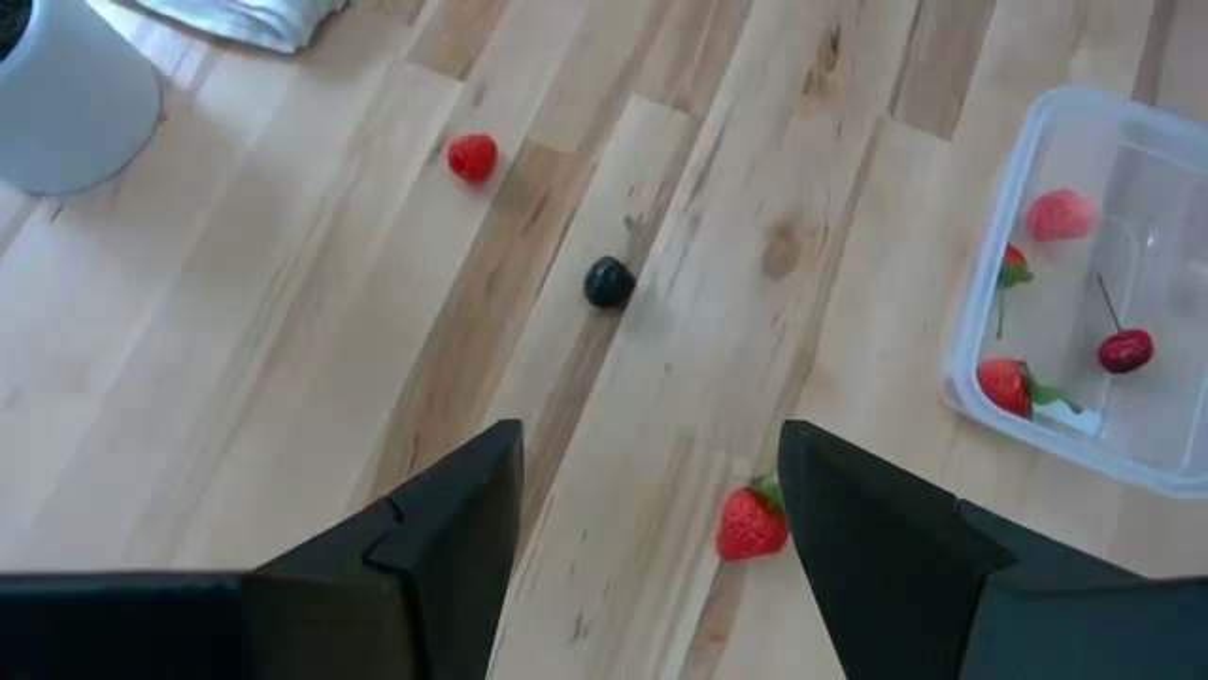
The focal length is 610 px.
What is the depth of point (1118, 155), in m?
0.341
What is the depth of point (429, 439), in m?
0.303
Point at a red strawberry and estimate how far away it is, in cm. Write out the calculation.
Pixel: (752, 531)
Opposite edges: (743, 488), (755, 555)
Size in pixels = √((755 − 743)² + (555 − 488)²) = 68 px
Real size ≈ 2.9 cm
Distance = focal length × real size / size in pixels = 610 × 2.9 / 68 = 26.0 cm
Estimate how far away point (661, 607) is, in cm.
28.9
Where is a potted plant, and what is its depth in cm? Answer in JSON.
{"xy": [78, 78], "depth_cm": 28.7}
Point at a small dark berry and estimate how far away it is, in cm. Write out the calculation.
Pixel: (610, 282)
Opposite edges: (591, 267), (625, 302)
Size in pixels = √((625 − 591)² + (302 − 267)²) = 49 px
Real size ≈ 2.4 cm
Distance = focal length × real size / size in pixels = 610 × 2.4 / 49 = 29.9 cm
